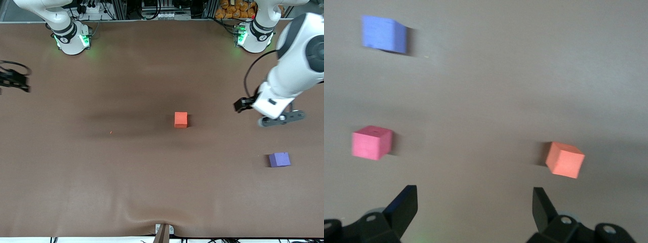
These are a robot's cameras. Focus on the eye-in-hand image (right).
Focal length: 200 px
**Which way to the pink cube located at (371, 142) from the tool tip, left or right?**
Left

**Say the depth of the pink cube located at (371, 142).**
Around 448 mm

